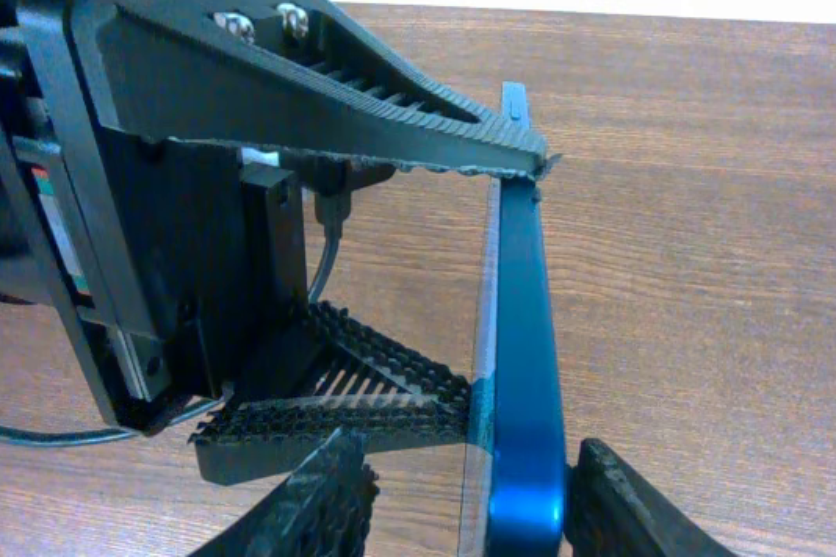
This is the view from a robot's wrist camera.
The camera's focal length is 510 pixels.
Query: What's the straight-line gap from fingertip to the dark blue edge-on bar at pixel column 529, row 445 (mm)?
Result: 27 mm
